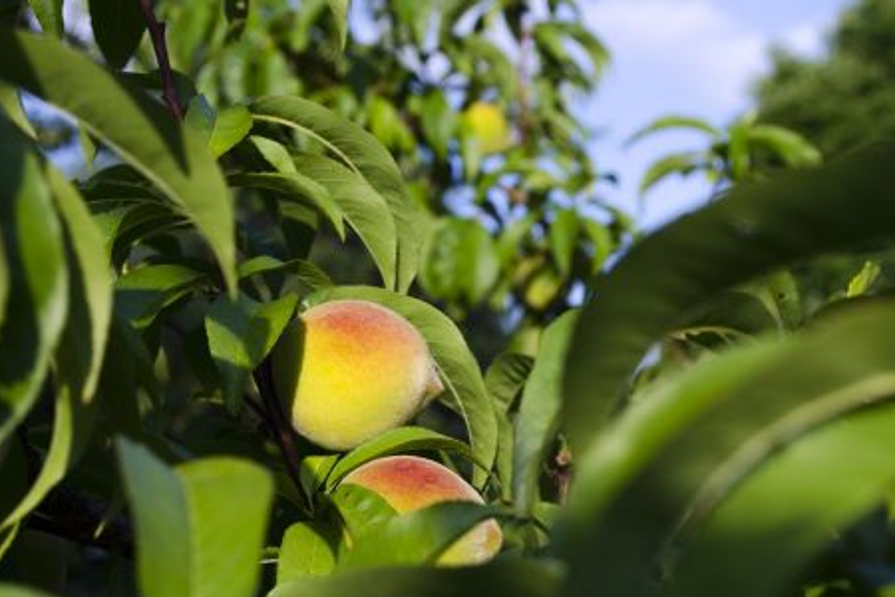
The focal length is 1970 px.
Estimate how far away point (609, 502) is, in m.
0.50
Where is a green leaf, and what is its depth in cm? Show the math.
Pixel: (72, 351)
Edges: (12, 526), (76, 192)
Apparent size = √((76 − 12)² + (526 − 192)²) = 340 px
Real size ≈ 10.3 cm
Distance = focal length × real size / apparent size = 1970 × 10.3 / 340 = 59.7 cm
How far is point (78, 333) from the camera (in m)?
0.60
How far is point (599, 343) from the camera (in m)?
0.54
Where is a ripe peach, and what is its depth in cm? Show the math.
Pixel: (353, 373)
Edges: (275, 381), (434, 365)
Apparent size = √((434 − 275)² + (381 − 365)²) = 160 px
Real size ≈ 6.6 cm
Distance = focal length × real size / apparent size = 1970 × 6.6 / 160 = 81.3 cm
